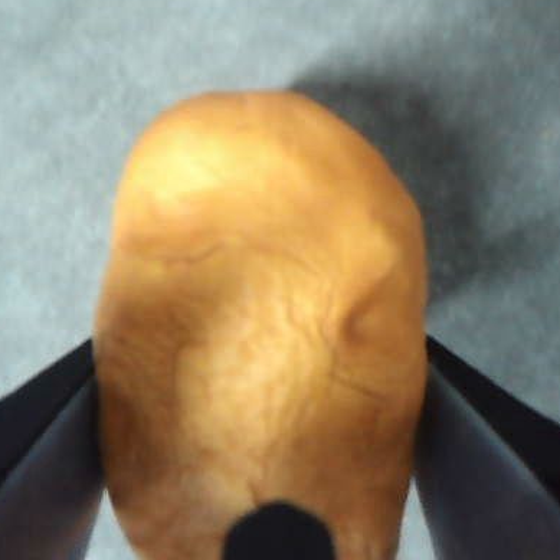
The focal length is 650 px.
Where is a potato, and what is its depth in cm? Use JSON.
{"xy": [261, 336], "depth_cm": 8.5}
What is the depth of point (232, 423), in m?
0.08
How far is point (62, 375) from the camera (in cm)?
10.2
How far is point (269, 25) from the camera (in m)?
0.13
